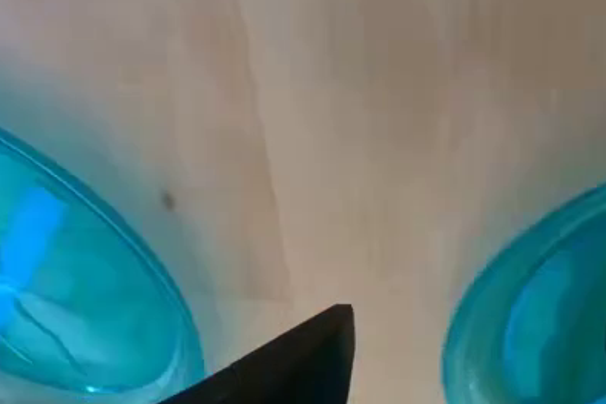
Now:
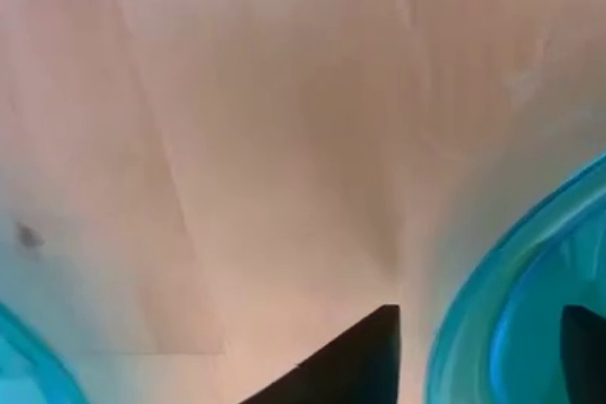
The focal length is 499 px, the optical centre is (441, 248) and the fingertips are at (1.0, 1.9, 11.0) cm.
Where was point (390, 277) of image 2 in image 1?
[427, 257]
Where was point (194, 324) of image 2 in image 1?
[274, 279]
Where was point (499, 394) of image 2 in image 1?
[510, 364]
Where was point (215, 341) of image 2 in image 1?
[286, 293]
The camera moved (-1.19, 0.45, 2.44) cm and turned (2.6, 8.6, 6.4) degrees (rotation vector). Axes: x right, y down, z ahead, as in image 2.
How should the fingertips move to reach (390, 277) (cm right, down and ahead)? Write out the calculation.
Match in image 1: (427, 257)
Lens distortion: small
With the camera's turn undone = (427, 257) rotated by (-2.6, -8.6, -6.4) degrees = (354, 286)
Shift in x = 354 - 390 = -36 px
Pixels from centre = 354 - 441 = -87 px
Depth = (focal length * move right - pixels from centre * move ahead) / shift = (499 * (-1.19) - (-87) * 2.44) / (-36) = (-593.81 - (-212.28)) / (-36) = -381.53 / (-36) = 10.6 cm
Right of the camera = (x - centre x) * depth / focal length = (390 - 441) * 10.6 / 499 = -1.1 cm
Down from the camera = (y - centre y) * depth / focal length = (277 - 248) * 10.6 / 499 = 0.6 cm
Offset = (right, down, depth) - fingertips = (-1.1, 0.6, 10.6) - (1.0, 1.9, 11.0) = (-2.1, -1.3, -0.4) cm
Is that point where the fingertips would close? maybe
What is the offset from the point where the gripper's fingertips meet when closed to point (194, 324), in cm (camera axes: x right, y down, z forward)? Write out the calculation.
Match in image 1: (274, 279)
Lens distortion: small
With the camera's turn undone = (274, 279) rotated by (-2.6, -8.6, -6.4) degrees = (191, 329)
Shift in y = 329 - 324 = 5 px, too small to triangulate
Estimated depth ~ 11.3 cm
Right of the camera = (x - centre x) * depth / focal length = (194 - 441) * 11.3 / 499 = -5.6 cm
Down from the camera = (y - centre y) * depth / focal length = (324 - 248) * 11.3 / 499 = 1.7 cm
Offset = (right, down, depth) - fingertips = (-5.6, 1.7, 11.3) - (1.0, 1.9, 11.0) = (-6.6, -0.2, 0.3) cm
Is that point where the fingertips would close? no
